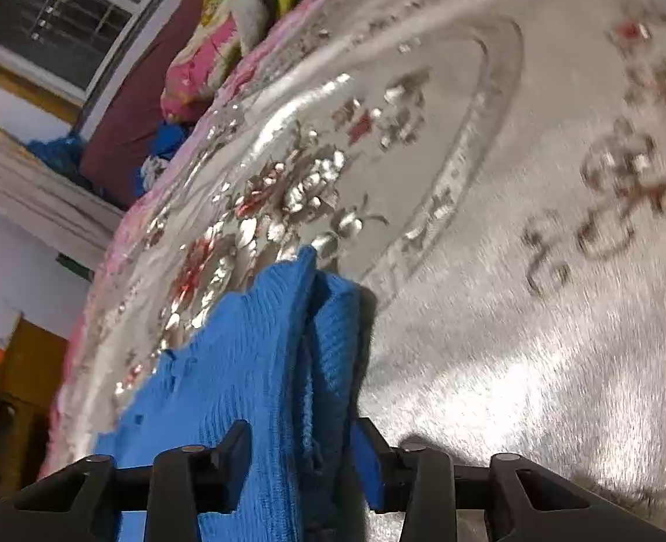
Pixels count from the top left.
(1) Looking at this photo, is point (x=612, y=43) or point (x=210, y=21) farther from where the picture was taken? Reply in plain English.
Solution: Of point (x=612, y=43) and point (x=210, y=21), the one with the larger depth is point (x=210, y=21).
(2) Tell me how far it is between point (x=210, y=21) and point (x=658, y=378). Roughly is fine. Reply in plain English.
Solution: The direct distance between point (x=210, y=21) and point (x=658, y=378) works out to 198 cm.
(3) Estimate the distance from the camera to point (x=376, y=179). Roughly is fine. Reply in plain English.
Solution: Point (x=376, y=179) appears at a camera distance of 30 cm.
